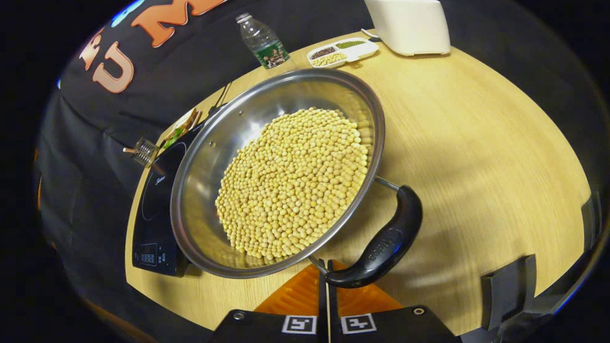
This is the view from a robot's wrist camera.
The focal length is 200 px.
1. Point (218, 176) or point (261, 329): which one is nearer the camera?
Point (261, 329)
2. Is point (191, 268) farther from the camera than point (306, 301), or is it the other way around?
Point (191, 268)
3. Which one's nearer, point (251, 128) or point (375, 314)?
Point (375, 314)
4. What's the z-distance of point (196, 154) from the camera? Round it.
Approximately 0.26 metres
